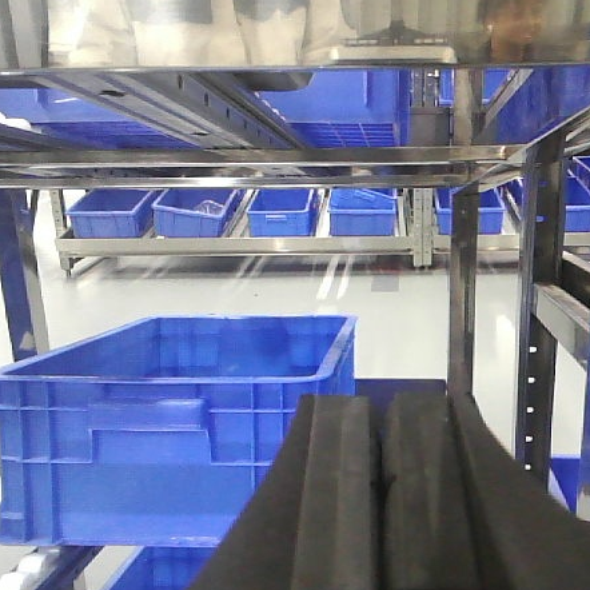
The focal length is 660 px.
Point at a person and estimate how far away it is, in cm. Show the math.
Pixel: (510, 15)
Edge pixels: (476, 10), (541, 32)
Size in the image = sqrt((541 - 476)^2 + (32 - 10)^2) = 69 px
Real size: about 2.0 cm
Depth = focal length * real size / size in the image = 660 * 2.0 / 69 = 19.1 cm
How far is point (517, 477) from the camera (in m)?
0.095
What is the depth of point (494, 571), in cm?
7.8
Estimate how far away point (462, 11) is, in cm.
19.6
